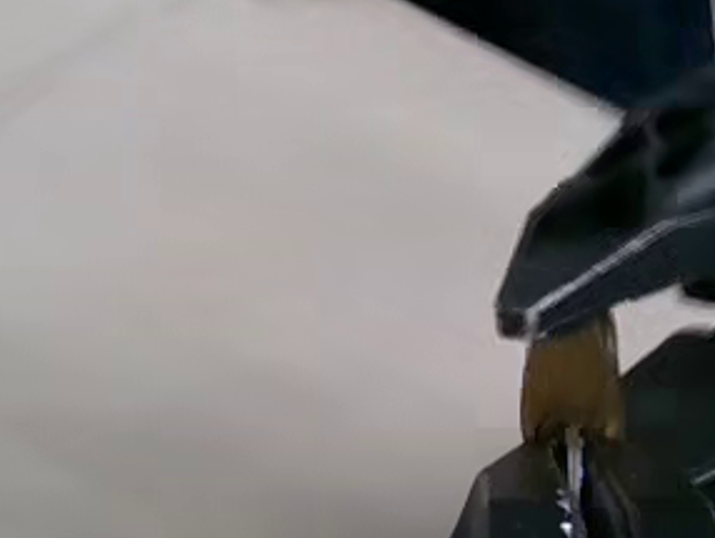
Distance from camera to the spot at pixel (631, 151): does it exceed 6.2 centimeters? Return a boolean.
true
Can you estimate how far the spot at pixel (616, 223) is from the spot at pixel (571, 476)? Report lengths in centimetres. Just the number.
2.9
what depth is the spot at pixel (668, 524) at
Report lengths in centimetres. Just the number.
7.1
What's the camera depth reading for the spot at pixel (571, 476)? Report lengths in centimetres. Just the number.
8.4
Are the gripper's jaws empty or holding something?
Holding something
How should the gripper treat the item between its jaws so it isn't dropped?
Keep a firm, steady grip
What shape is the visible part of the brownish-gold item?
Roughly rectangular, with rounded edges
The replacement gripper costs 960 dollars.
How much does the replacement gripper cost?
The replacement gripper costs 960 dollars.
